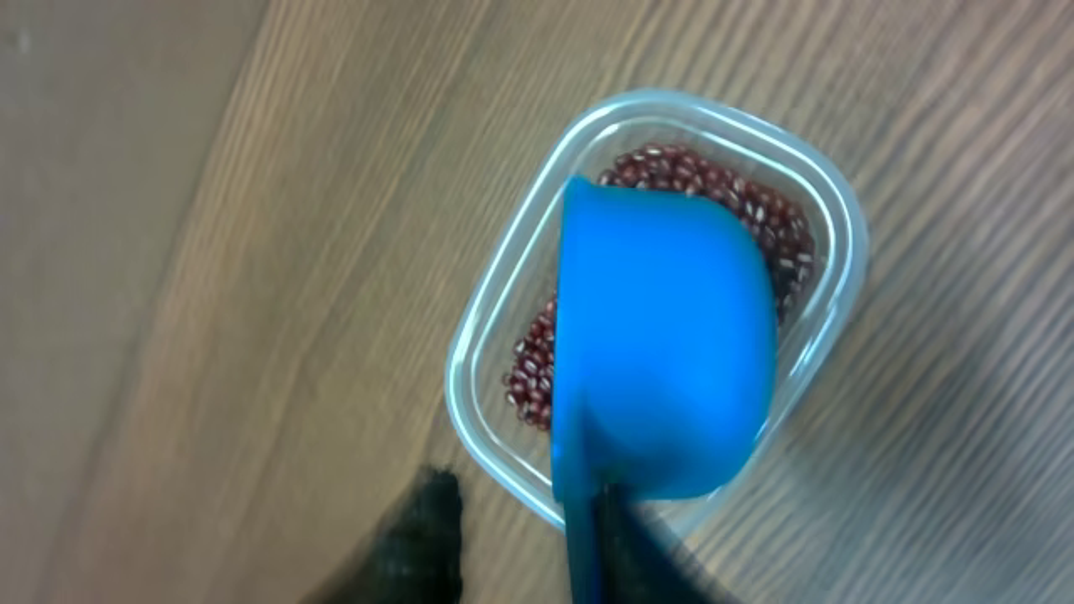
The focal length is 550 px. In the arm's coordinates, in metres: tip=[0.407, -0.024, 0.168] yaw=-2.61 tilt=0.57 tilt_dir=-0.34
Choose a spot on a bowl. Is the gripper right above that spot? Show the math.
Bowl: at (643, 116)
Going straight down, the gripper lands at: (675, 374)
Error right in the picture: about -0.003 m
Error up in the picture: about 0.102 m
Picture right, in the arm's axes = (cos(yaw), sin(yaw)) = (cos(-2.61), sin(-2.61)) = (-0.862, -0.507)
Picture up, in the arm's axes = (-sin(yaw), cos(yaw)) = (0.507, -0.862)
Move = error right * picture right + error up * picture up = -0.003 * (-0.862, -0.507) + 0.102 * (0.507, -0.862) = (0.054, -0.086) m
Target = tip + move = (0.407, -0.024) + (0.054, -0.086) = (0.461, -0.110) m
Distance to move = sqrt(0.054^2 + (-0.086)^2) = 0.102 m
Lined up (within 0.02 m)? 0.102 >= 0.02, so no
